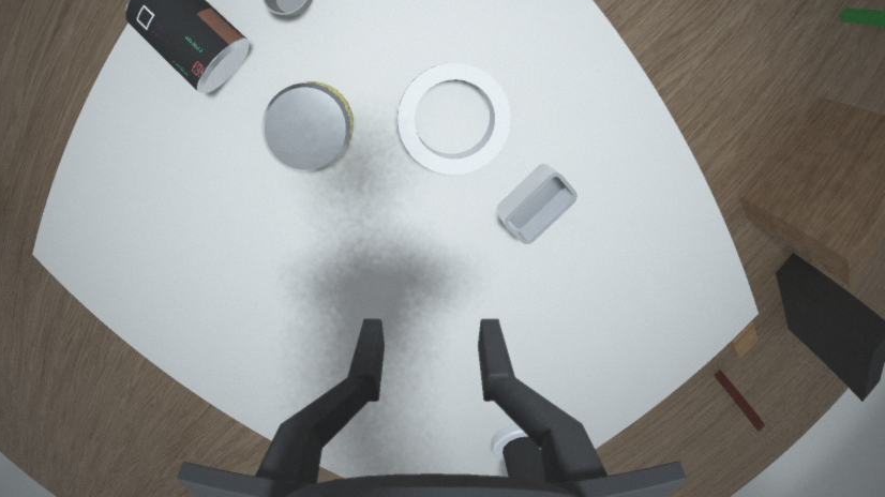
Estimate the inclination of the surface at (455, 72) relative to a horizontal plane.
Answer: Roughly 0°.
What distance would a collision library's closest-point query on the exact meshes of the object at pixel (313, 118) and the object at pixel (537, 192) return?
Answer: Roughly 7 inches.
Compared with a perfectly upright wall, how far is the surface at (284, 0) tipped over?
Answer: Roughly 90°.
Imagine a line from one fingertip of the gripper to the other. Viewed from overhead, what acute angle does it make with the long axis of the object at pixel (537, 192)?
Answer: Roughly 46°.
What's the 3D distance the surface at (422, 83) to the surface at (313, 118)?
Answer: Roughly 4 inches.
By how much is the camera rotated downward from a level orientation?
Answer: Roughly 63°.
